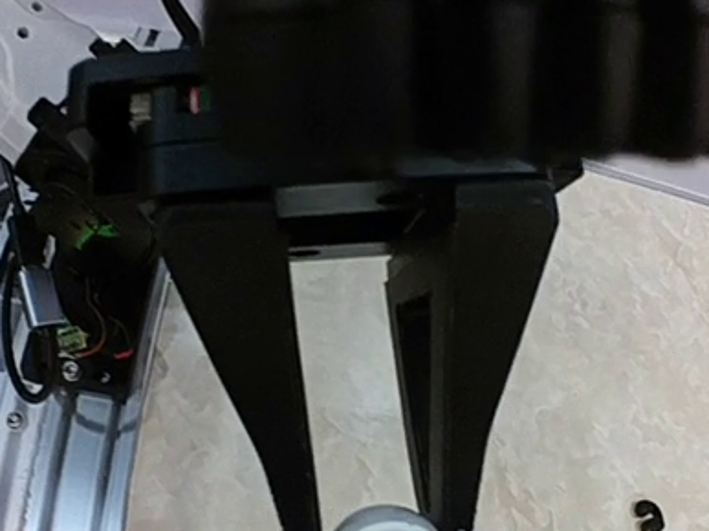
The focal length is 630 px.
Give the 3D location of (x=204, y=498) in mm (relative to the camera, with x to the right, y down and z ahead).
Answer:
(-87, 131, 332)

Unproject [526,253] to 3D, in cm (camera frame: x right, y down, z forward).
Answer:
(2.9, -0.2, 10.3)

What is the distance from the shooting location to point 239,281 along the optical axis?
0.098 m

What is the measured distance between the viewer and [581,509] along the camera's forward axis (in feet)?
1.220

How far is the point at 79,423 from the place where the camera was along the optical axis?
33.6 centimetres

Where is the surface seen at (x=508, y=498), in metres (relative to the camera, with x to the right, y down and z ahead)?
(0.096, 0.147, 0.367)

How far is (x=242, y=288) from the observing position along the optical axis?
0.099 meters

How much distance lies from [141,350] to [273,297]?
0.971 feet

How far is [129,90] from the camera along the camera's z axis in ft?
0.337

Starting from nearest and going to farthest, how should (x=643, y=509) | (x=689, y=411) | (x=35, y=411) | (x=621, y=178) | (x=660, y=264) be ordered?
(x=35, y=411)
(x=643, y=509)
(x=689, y=411)
(x=660, y=264)
(x=621, y=178)

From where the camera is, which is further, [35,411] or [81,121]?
[35,411]

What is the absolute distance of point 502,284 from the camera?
0.340 feet

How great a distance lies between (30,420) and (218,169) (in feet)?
1.003

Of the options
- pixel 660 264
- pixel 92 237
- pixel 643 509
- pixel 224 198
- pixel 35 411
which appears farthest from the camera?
pixel 660 264

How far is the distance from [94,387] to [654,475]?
0.380m

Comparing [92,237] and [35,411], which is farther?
[35,411]

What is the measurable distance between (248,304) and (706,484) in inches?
17.33

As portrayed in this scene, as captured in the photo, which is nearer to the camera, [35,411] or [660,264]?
[35,411]

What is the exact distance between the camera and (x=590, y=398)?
416 millimetres

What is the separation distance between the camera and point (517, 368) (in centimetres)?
41.6

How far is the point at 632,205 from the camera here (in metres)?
0.522

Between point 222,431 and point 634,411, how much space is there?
29.1cm

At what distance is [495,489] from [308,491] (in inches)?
11.70
